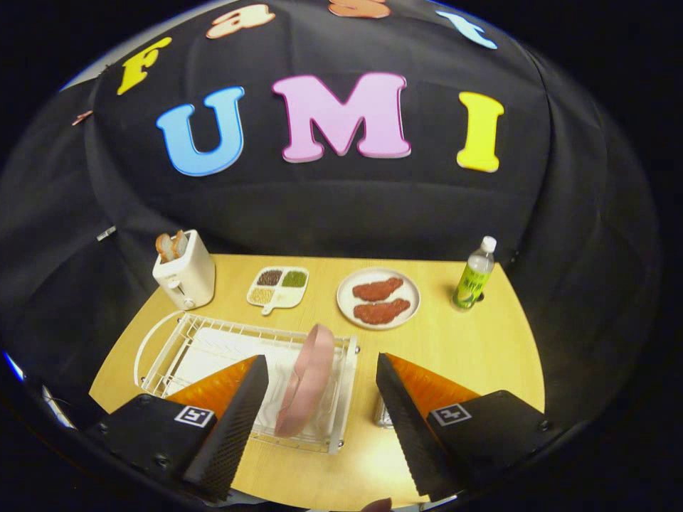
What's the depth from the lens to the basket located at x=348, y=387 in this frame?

33.9 centimeters

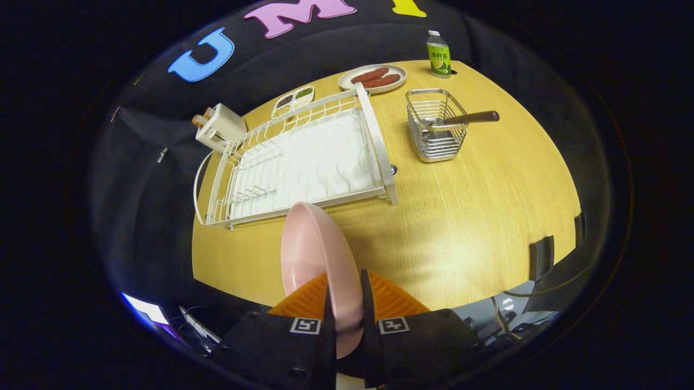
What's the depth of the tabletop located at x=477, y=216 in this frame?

21.9 centimeters

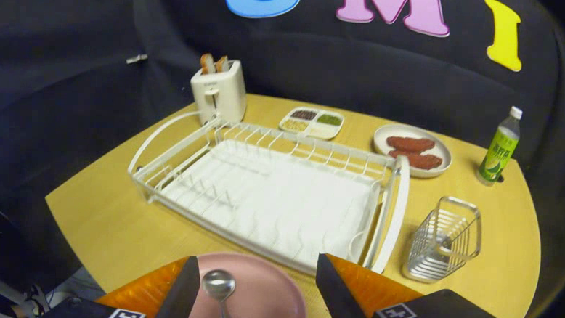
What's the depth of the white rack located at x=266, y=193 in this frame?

40.5 centimeters

